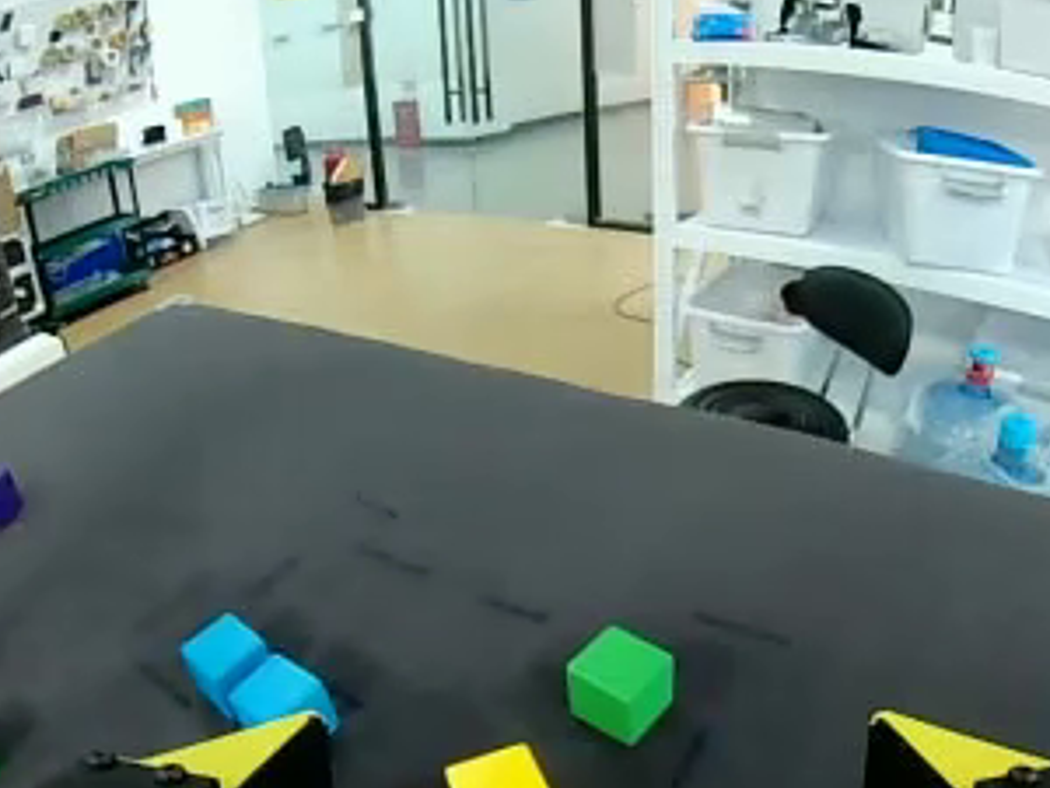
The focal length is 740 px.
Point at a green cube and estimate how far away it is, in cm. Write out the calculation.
Location: (621, 674)
Opposite edges: (570, 660), (667, 708)
Apparent span = √((667 - 570)² + (708 - 660)²) = 108 px
Physical span ≈ 4.2 cm
Distance from the camera = focal length × physical span / apparent span = 740 × 4.2 / 108 = 28.8 cm
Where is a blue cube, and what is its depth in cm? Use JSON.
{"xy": [225, 649], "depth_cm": 27.5}
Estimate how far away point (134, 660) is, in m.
0.300
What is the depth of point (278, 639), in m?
0.320
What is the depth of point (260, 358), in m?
0.596
